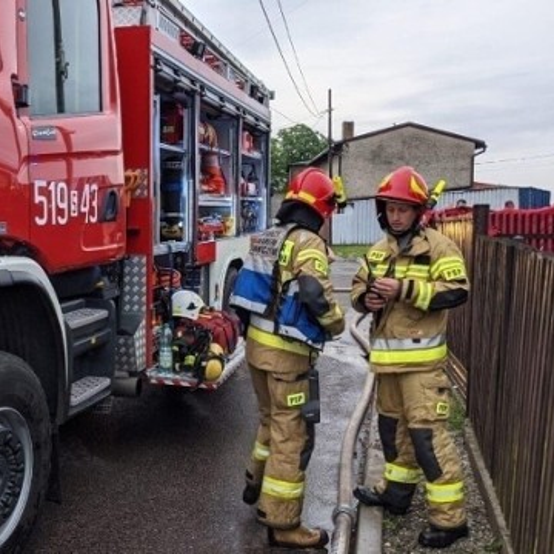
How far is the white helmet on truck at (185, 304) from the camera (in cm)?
556.6
